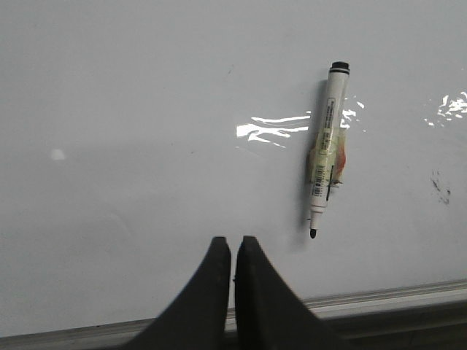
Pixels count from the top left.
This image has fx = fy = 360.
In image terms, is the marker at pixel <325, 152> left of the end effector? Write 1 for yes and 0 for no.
0

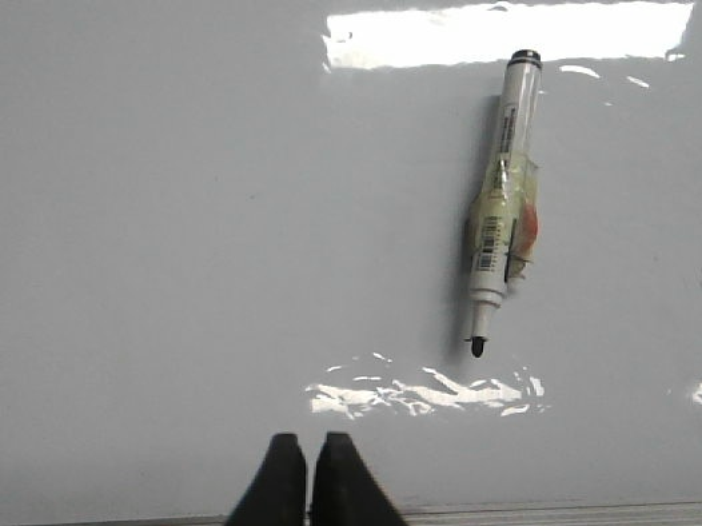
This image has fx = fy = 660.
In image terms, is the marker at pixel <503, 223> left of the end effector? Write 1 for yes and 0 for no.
0

